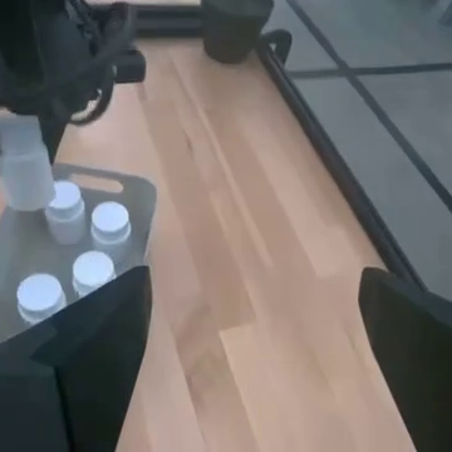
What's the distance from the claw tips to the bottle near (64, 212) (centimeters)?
34.3 centimetres.
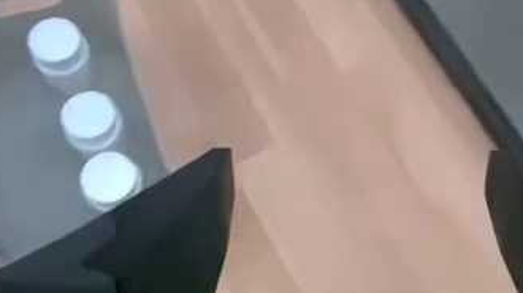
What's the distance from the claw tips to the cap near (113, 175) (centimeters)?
29.9 centimetres.
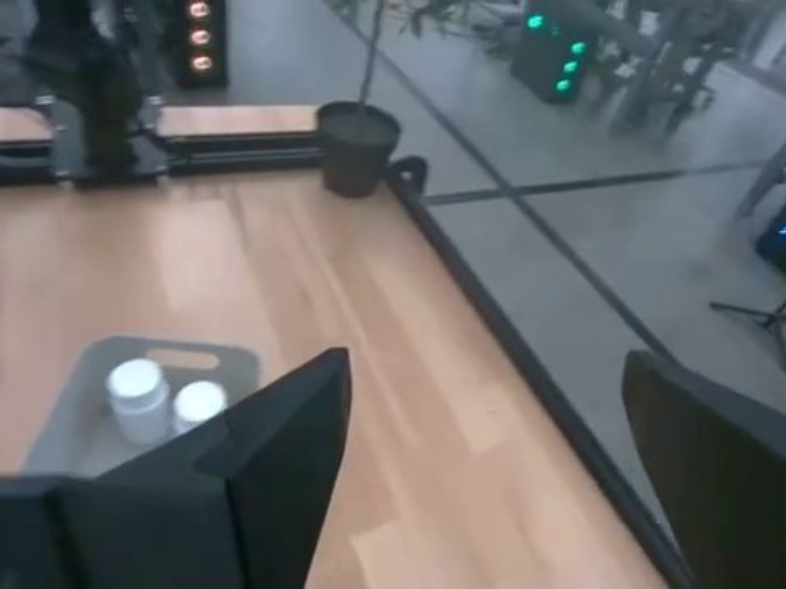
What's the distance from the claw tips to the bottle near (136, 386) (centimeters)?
39.0 centimetres.
